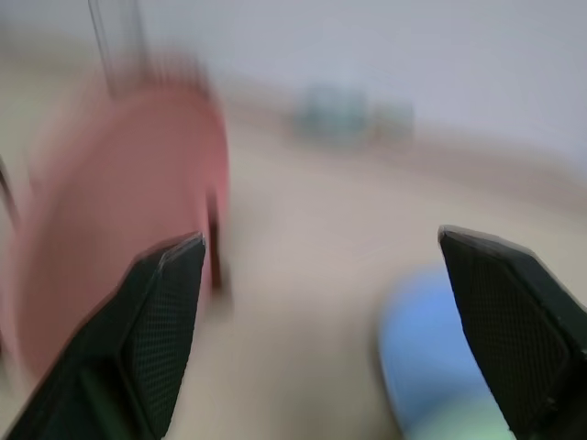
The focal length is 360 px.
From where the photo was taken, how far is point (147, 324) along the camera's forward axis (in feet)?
0.208

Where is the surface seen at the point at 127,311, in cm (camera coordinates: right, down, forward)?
(-2.7, 1.5, 6.1)

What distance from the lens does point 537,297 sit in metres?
0.063

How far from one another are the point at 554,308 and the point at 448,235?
3.6 centimetres

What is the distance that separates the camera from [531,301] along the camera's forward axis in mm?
63

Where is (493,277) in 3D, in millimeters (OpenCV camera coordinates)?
(42, 12, 73)

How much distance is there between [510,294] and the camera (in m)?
0.069

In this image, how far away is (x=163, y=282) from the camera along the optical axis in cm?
7.0

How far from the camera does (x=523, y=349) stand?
6.6cm

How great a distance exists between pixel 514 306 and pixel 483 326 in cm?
1.4

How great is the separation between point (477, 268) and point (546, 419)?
1.18 inches

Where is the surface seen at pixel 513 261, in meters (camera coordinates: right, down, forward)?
(0.044, 0.008, 0.071)

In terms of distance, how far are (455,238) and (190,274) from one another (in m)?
0.066

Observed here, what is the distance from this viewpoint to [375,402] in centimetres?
24.3

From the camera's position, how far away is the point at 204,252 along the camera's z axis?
0.100 meters

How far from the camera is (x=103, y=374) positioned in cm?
5.5
